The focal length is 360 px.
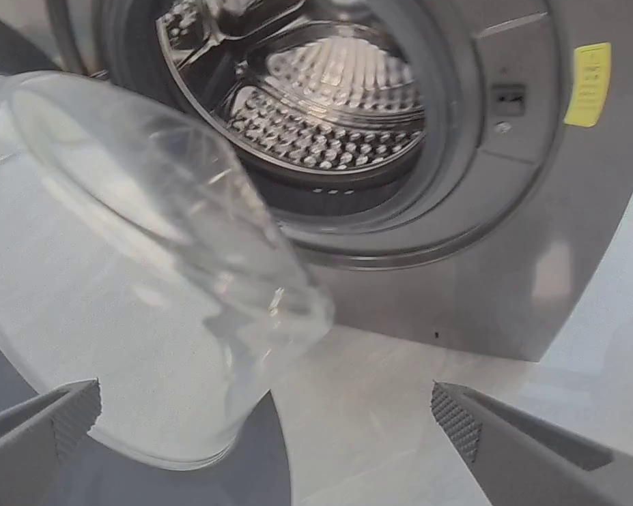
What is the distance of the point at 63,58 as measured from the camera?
0.911 feet

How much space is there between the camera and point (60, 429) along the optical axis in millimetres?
69

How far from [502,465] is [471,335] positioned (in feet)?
1.479

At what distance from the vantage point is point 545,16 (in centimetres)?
14.3

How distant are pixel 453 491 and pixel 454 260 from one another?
0.349 metres

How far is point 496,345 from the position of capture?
48.7cm

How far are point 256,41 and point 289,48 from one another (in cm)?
6.4

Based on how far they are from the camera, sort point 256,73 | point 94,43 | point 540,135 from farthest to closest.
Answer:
1. point 256,73
2. point 94,43
3. point 540,135

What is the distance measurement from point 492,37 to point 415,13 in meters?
0.045

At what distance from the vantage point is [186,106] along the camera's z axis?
38.3 cm

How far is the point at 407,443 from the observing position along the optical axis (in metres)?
0.509

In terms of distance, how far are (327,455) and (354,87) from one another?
1.917ft

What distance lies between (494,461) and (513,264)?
0.929ft

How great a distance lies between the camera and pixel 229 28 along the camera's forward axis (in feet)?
1.714

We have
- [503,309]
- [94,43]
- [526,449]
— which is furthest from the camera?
[503,309]

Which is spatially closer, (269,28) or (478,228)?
(478,228)

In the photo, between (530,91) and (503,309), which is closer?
(530,91)

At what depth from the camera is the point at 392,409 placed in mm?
546

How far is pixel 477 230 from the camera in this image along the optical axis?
30.5 centimetres

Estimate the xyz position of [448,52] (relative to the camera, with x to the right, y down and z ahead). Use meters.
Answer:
(0.081, -0.114, 0.185)

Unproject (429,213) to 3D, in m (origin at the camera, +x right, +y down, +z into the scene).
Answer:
(0.101, -0.034, 0.313)

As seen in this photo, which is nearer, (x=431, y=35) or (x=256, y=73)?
(x=431, y=35)

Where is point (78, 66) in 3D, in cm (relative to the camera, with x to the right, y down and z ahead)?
(-24.8, -19.5, 28.7)
